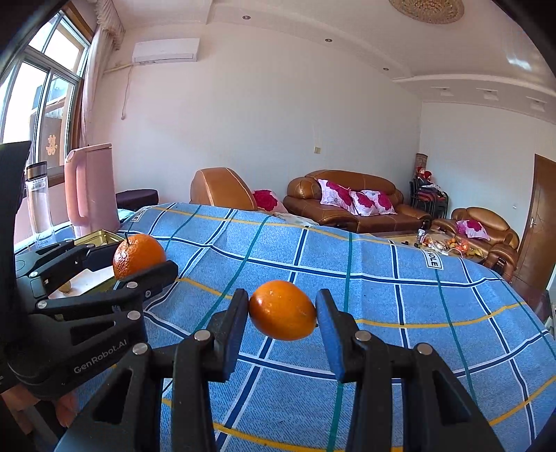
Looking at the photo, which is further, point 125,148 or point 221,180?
point 125,148

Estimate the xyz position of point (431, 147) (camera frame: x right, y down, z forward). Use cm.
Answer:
(299.0, -182.3, 315.5)

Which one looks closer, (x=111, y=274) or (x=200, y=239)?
(x=111, y=274)

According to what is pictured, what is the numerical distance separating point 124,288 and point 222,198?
121.0 cm

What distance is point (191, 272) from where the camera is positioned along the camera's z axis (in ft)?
0.965

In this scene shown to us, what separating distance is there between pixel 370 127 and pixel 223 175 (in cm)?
275.3

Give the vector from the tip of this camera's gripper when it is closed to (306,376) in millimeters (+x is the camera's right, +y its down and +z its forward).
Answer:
(22, 88, 35)

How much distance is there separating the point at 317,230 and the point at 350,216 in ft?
6.330

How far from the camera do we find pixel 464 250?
1262 mm

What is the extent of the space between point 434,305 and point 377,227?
88.02 inches

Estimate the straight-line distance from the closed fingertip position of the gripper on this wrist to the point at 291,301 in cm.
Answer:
1.7

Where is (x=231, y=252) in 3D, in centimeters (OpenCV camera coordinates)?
(-7.9, 2.2, 33.8)

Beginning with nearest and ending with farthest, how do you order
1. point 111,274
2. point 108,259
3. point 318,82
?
point 108,259 < point 111,274 < point 318,82

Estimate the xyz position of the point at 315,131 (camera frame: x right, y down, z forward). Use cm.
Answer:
(47.4, -146.3, 261.5)

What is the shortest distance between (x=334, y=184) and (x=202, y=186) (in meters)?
1.625

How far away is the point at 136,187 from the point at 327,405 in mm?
2676

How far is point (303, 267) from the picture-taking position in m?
0.311

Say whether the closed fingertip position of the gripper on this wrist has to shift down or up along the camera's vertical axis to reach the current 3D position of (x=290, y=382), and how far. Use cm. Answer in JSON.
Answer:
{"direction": "down", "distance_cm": 8.9}

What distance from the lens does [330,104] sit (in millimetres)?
2532

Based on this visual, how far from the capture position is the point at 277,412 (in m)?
0.128

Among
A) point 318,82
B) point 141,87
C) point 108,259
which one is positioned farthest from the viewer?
point 318,82

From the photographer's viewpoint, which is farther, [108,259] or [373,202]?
[373,202]

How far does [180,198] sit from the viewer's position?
2.309m

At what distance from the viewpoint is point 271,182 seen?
2.670 m

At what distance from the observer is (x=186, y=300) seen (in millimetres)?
246

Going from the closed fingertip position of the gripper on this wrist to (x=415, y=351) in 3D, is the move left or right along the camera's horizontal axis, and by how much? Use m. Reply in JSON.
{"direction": "right", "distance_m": 0.051}

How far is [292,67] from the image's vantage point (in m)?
2.136
